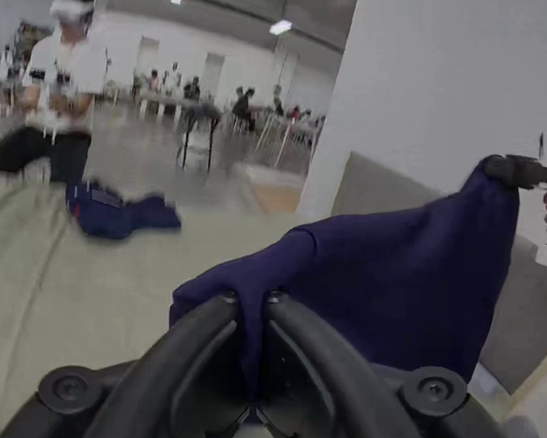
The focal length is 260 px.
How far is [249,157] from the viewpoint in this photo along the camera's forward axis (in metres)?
4.578

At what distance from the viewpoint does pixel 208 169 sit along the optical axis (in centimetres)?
321.7

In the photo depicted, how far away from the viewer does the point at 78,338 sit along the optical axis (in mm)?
385

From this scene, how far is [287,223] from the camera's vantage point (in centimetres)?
120.4

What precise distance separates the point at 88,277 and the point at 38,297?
0.139m

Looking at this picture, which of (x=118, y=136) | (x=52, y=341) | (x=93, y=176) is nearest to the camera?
(x=52, y=341)

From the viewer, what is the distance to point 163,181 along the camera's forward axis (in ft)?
8.037

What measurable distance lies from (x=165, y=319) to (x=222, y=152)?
4.136 m

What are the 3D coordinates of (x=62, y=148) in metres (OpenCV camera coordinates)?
(-0.952, -0.276, 0.908)

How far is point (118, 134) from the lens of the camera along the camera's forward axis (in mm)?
3399

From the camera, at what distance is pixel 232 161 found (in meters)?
4.003

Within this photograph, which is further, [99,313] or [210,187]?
[210,187]

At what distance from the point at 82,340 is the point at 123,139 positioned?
363.3 cm

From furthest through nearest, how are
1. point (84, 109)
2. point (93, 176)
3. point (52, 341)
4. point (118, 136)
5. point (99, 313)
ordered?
point (118, 136) > point (93, 176) > point (84, 109) > point (99, 313) > point (52, 341)

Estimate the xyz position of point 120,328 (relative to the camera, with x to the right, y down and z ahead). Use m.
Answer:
(-0.300, 0.236, 0.455)

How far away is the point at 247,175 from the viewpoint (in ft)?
11.225

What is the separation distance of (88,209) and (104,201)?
7.3 centimetres

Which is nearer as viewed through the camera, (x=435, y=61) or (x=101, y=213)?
(x=101, y=213)

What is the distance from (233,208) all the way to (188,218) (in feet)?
4.686

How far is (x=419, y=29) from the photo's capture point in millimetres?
904

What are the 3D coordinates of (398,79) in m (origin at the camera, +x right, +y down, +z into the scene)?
(0.618, -0.642, 1.064)

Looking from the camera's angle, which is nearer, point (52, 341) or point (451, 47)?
point (52, 341)

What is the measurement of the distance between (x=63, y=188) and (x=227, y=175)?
2.512 m
